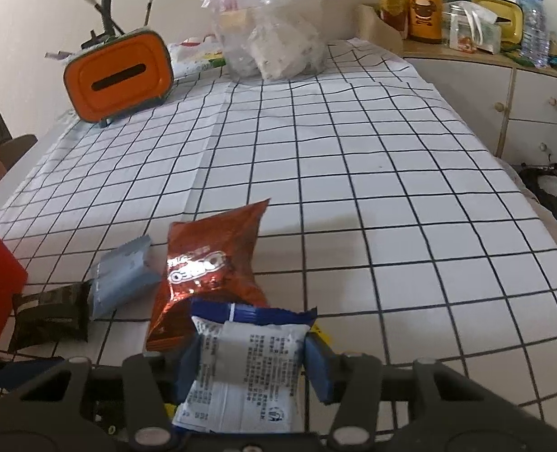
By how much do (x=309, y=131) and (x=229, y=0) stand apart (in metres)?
0.285

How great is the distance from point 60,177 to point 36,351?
0.308 metres

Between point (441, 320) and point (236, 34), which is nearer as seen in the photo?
point (441, 320)

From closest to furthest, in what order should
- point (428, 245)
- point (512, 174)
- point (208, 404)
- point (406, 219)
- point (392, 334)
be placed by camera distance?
point (208, 404)
point (392, 334)
point (428, 245)
point (406, 219)
point (512, 174)

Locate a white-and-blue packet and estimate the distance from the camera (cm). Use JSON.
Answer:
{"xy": [247, 360], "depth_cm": 13.1}

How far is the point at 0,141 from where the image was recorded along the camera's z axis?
2239 mm

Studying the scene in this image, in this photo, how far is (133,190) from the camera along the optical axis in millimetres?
351

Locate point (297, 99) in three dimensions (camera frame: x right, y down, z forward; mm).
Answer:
(30, -189, 476)

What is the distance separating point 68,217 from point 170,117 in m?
0.243

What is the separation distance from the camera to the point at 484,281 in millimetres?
204

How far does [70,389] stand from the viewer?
0.062 metres

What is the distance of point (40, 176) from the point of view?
441 millimetres

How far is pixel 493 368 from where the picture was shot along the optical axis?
0.156 meters

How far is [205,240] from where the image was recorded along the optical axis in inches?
7.85

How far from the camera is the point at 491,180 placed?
285 mm

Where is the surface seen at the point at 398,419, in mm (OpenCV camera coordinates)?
(65, 99, 147)

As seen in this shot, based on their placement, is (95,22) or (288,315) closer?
(288,315)

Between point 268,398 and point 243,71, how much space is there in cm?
57.1
